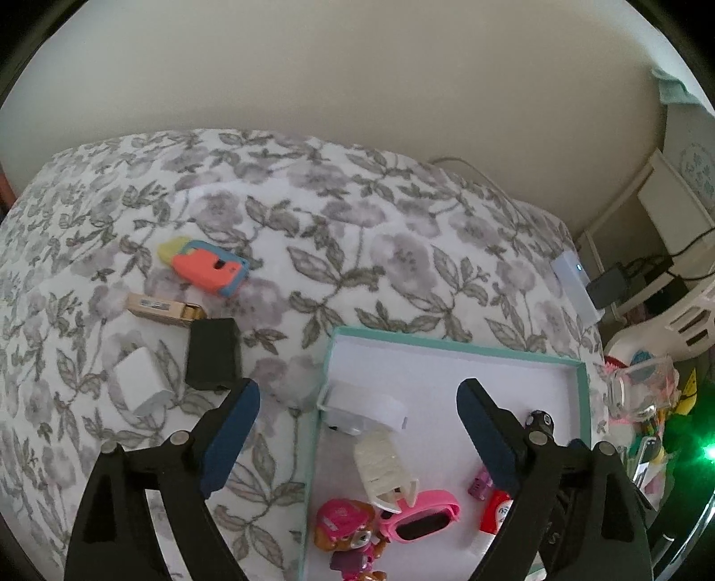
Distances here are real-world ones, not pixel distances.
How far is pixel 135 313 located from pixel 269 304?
0.434 ft

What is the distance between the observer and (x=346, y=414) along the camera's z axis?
163mm

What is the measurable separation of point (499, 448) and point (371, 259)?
22.2 cm

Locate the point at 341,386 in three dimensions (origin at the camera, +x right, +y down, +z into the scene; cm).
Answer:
(-1.0, 5.0, 16.8)

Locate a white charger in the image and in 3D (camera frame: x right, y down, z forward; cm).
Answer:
(138, 387), at (-16.5, 6.1, 15.3)

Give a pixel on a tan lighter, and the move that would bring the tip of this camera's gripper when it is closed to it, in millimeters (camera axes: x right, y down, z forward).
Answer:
[162, 309], offset (-163, -33, 60)

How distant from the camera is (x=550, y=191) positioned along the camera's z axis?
395mm

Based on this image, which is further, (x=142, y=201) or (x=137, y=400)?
(x=142, y=201)

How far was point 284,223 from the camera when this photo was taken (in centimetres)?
26.6

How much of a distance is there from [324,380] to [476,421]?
0.388 feet

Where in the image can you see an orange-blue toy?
[207,268]

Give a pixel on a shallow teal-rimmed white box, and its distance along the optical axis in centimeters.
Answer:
(451, 347), 21.8 centimeters

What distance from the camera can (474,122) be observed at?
0.328 meters

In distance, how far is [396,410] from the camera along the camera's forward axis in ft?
0.549

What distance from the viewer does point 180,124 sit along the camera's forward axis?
1.127 ft

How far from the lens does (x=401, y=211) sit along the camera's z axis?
1.025ft

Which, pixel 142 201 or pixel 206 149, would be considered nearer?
pixel 142 201

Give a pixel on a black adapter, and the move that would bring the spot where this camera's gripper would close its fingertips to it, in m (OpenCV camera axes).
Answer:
(212, 353), offset (-0.105, -0.001, 0.048)

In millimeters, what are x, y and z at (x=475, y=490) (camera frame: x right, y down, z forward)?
(100, 154, 178)

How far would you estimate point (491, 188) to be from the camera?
38.6 cm

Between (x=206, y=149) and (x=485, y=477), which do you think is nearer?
(x=485, y=477)

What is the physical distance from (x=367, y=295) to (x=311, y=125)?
312 mm
